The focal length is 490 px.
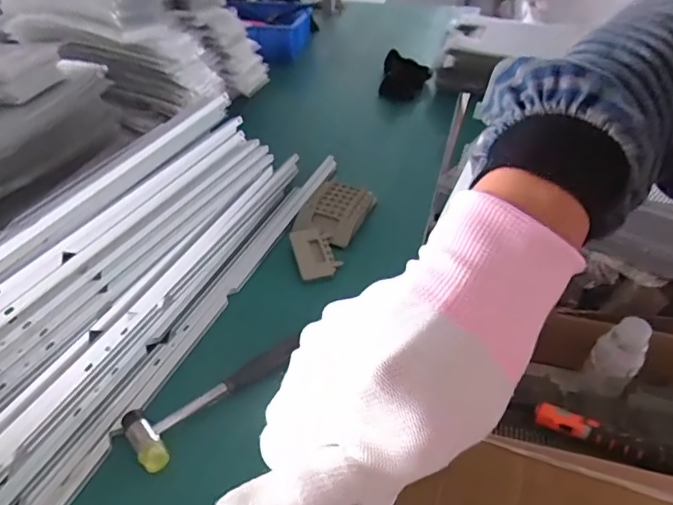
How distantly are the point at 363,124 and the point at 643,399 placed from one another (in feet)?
2.469

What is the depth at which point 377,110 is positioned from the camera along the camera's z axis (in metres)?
1.103

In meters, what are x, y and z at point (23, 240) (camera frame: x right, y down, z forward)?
(-0.314, -0.012, 0.482)

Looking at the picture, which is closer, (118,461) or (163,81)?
(118,461)

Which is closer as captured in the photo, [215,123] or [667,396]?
[215,123]

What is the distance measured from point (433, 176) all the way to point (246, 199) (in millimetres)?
424

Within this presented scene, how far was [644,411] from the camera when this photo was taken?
2.652 ft

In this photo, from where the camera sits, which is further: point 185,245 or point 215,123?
point 215,123

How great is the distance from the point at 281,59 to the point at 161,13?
534mm

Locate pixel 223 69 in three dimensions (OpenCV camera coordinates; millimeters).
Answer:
(-231, -374, 999)

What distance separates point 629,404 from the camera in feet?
2.681

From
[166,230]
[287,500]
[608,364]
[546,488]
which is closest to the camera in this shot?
[287,500]

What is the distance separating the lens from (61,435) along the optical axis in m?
0.453

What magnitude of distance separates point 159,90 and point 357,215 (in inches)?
17.87

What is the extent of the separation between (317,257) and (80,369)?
1.024 ft

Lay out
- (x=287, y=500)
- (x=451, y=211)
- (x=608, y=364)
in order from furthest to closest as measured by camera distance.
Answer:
(x=608, y=364) → (x=451, y=211) → (x=287, y=500)

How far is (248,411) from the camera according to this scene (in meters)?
0.483

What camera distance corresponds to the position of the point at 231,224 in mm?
694

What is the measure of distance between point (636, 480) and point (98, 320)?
689 mm

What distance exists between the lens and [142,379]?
51.5 cm

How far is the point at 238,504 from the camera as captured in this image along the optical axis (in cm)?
16.6

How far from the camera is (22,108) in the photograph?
67.4cm

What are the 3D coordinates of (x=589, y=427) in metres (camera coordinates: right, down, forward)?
(0.371, 0.257, 0.741)
